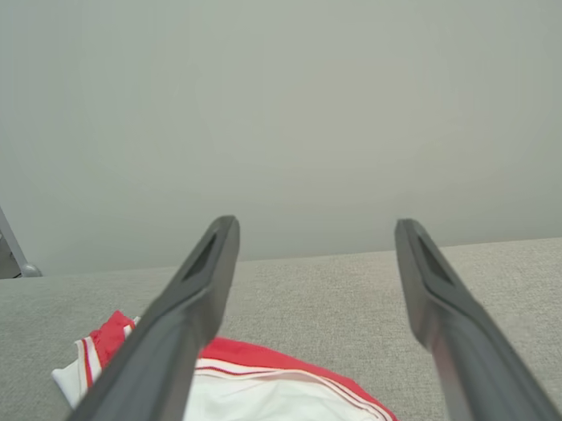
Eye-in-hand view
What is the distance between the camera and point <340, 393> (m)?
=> 0.236
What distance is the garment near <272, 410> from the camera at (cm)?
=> 21.0
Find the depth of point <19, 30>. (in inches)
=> 24.7
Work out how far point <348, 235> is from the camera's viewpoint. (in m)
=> 0.673
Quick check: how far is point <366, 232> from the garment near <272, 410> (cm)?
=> 48.3
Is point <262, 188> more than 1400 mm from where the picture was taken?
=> No.
